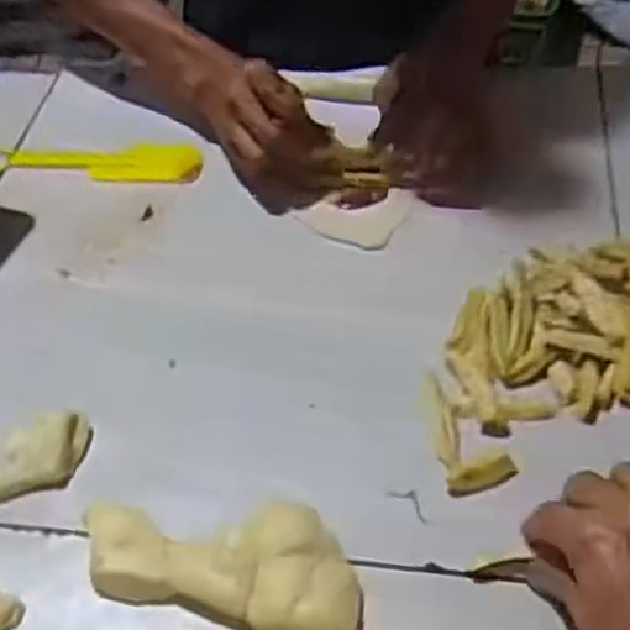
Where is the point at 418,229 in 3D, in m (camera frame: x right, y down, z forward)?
(0.077, -0.064, 0.698)

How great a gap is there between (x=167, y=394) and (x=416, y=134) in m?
0.31

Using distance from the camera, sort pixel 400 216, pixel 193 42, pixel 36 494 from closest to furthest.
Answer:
pixel 36 494, pixel 400 216, pixel 193 42

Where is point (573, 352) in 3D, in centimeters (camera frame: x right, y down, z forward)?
(16.4, 2.4, 60.1)

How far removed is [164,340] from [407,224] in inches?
7.94

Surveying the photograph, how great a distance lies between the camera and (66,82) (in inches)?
35.37

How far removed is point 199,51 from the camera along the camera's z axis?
779 millimetres

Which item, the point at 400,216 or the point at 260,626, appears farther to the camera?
the point at 400,216

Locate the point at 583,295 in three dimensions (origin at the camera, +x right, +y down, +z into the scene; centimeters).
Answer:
(17.3, -1.2, 60.8)

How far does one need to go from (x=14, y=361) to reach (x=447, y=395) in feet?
0.96

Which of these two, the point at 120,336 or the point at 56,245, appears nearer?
the point at 120,336

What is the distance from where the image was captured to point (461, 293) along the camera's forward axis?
646 millimetres

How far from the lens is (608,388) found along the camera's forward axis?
1.909 ft

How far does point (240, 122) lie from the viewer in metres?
0.71

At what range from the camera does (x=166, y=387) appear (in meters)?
0.62

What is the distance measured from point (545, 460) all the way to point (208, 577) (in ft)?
0.69

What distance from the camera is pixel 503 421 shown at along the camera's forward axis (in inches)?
22.77

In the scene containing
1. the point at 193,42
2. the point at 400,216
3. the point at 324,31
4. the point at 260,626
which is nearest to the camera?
the point at 260,626

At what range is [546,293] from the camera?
2.077 ft

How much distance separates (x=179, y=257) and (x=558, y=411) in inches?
11.99

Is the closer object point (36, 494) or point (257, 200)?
point (36, 494)

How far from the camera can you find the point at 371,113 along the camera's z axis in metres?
0.73

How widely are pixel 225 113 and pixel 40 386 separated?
0.858 ft
